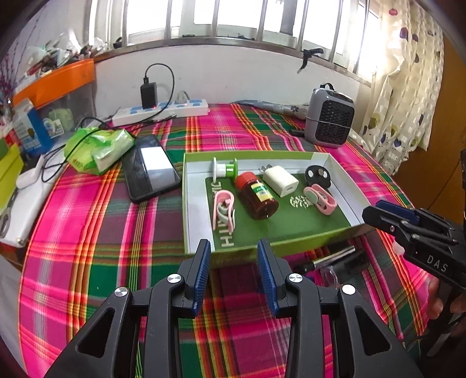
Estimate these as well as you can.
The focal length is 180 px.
Is the 0.02m opening of the gripper wide enough for the bottle seen at 256,197?
1: Yes
2: No
2
Along the camera's depth axis, is the bottle seen at 256,197 closer or farther than the metal tube seen at 355,68?
1: closer
2: farther
1
From the camera's point of view, does the metal tube seen at 355,68 need to move closer or farther to get to the plaid cloth seen at 94,242?
1: closer
2: farther
1
Left or right: which way does the bottle seen at 256,197 travel to reach the metal tube seen at 355,68 in this shot?
1: left
2: right
2
depth relative to the camera, the metal tube seen at 355,68 vs the white charger seen at 284,184: farther or closer?
1: farther
2: closer
1
Horizontally speaking, does the plaid cloth seen at 94,242 need to move left or right to be in the middle of the image?
1: right
2: left
1
Which way, up or down in the image, would the bottle seen at 256,197 have to slide to end up at the metal tube seen at 355,68?
1: down
2: up
2
With the white charger seen at 284,184 as the goal, is the required motion of the metal tube seen at 355,68 to the left or to the right in the image?
1: right
2: left
2
